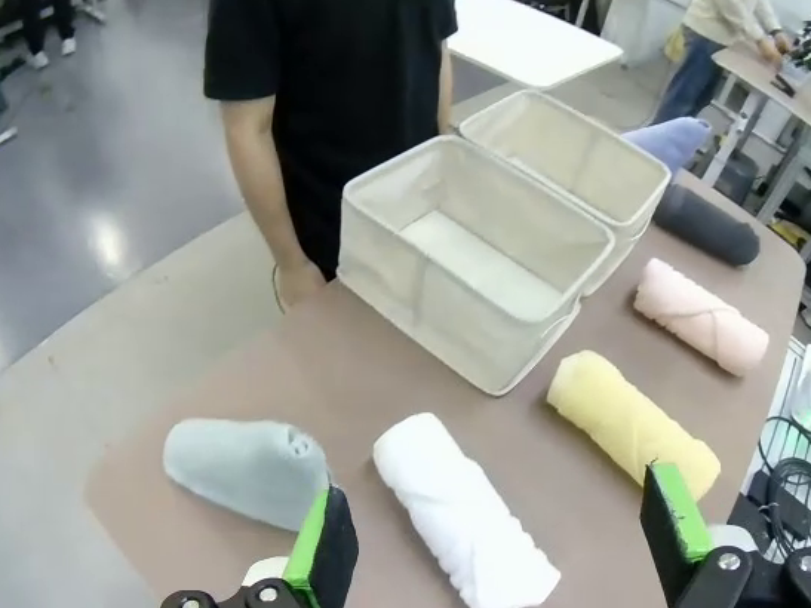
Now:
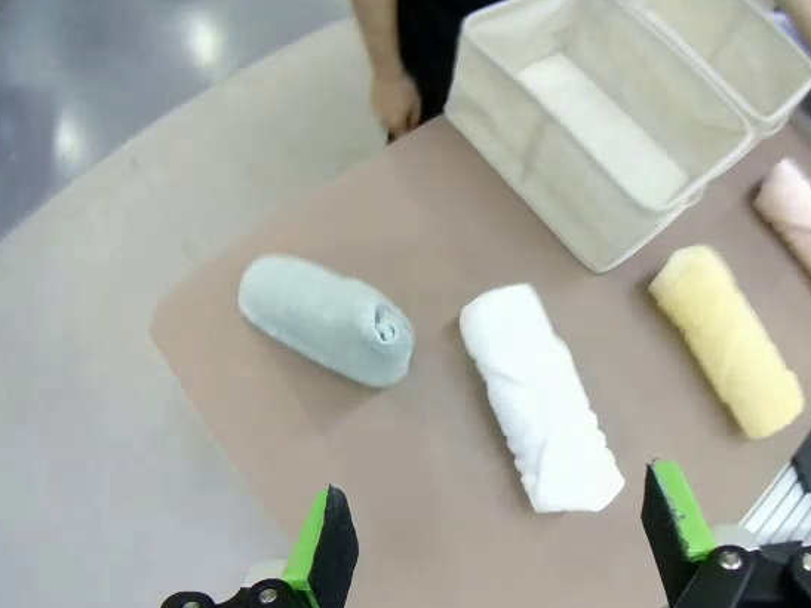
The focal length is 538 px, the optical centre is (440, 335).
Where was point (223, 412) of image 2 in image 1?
[159, 570]
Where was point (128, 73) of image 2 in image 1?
[40, 273]
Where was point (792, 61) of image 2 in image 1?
[646, 169]
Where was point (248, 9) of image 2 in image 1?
[149, 209]
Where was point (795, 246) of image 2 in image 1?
[681, 333]
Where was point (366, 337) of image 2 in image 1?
[282, 456]
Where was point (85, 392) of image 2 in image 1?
[22, 590]
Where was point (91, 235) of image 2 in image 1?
[15, 434]
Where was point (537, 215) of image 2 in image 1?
[432, 356]
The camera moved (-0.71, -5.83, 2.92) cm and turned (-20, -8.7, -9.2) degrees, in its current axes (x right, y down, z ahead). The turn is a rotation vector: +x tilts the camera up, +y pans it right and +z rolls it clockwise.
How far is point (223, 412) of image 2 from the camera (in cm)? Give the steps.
Match in image 1: (159, 570)
Lens distortion: too large to triangulate
Depth ≈ 49.8 cm
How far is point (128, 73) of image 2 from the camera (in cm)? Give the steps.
Match in image 1: (40, 273)
Lens distortion: too large to triangulate
Depth ≈ 160.0 cm
